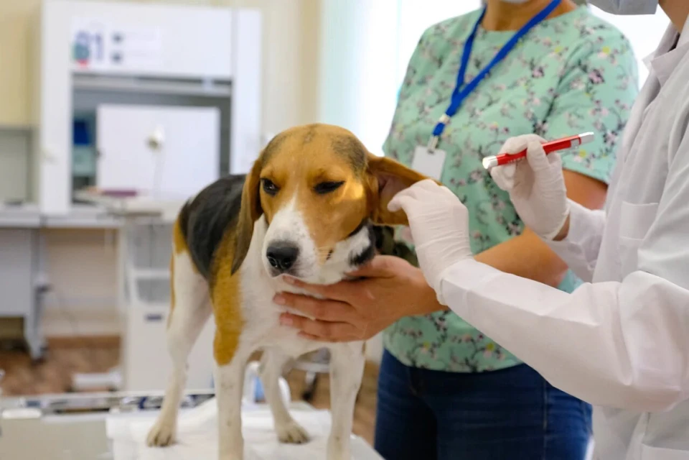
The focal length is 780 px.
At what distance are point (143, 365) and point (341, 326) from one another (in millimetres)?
2611

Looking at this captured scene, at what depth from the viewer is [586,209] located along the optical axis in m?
1.30

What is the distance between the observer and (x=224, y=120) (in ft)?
19.8

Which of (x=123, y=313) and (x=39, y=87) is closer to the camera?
(x=123, y=313)

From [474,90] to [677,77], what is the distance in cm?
52

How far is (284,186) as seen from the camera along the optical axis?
1.13 meters

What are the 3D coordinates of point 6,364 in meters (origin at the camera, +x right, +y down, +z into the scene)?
(-2.27, 0.90, 5.21)

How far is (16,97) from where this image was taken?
5789mm

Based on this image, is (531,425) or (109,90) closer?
(531,425)

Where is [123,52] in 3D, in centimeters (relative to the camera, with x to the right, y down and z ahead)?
(-158, -126, 555)

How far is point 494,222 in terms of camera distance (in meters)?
1.38

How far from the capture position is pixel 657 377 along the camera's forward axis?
2.62ft

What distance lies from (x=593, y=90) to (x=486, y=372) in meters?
0.52

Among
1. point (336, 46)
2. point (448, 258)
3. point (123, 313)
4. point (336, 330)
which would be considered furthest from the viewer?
point (336, 46)

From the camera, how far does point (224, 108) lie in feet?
19.8

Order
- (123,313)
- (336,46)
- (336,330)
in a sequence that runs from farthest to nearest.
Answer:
(336,46)
(123,313)
(336,330)

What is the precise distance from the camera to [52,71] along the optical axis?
5.42 metres

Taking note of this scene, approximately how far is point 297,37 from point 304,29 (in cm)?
10

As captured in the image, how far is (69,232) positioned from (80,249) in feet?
0.49

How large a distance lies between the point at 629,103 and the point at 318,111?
4626 millimetres

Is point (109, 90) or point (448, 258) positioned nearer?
point (448, 258)

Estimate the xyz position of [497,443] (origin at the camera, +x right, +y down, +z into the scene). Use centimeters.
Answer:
(27, 37, 135)

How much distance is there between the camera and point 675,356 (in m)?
0.80
